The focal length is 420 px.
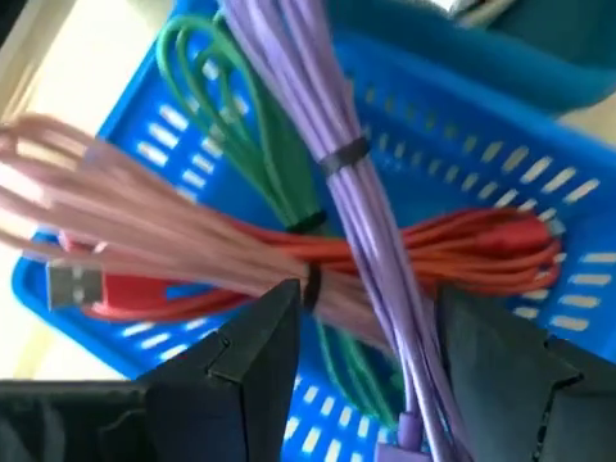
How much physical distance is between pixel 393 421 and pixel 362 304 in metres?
0.046

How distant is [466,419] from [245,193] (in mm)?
113

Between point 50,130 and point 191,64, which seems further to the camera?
point 191,64

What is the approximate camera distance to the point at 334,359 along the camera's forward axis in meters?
0.141

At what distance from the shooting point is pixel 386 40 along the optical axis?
11.9cm

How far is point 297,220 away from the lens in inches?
5.22

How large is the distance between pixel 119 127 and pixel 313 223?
0.074 metres

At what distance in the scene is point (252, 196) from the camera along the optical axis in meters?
0.164

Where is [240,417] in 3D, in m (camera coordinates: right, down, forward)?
(-0.009, 0.025, 0.057)

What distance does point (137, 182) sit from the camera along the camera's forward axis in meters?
0.112

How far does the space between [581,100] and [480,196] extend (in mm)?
51

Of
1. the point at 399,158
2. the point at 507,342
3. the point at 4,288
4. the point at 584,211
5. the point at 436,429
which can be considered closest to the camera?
the point at 507,342

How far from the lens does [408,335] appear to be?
0.098 meters

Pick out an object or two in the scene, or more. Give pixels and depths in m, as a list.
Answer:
- small blue basket (588, 220): 0.128 m
- silver USB plug (73, 285): 0.116 m

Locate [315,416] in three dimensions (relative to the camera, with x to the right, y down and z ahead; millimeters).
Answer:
(3, 65, 145)

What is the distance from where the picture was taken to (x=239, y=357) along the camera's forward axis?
0.218 ft

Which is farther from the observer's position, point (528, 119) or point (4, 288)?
point (4, 288)

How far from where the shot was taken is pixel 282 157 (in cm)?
13.0
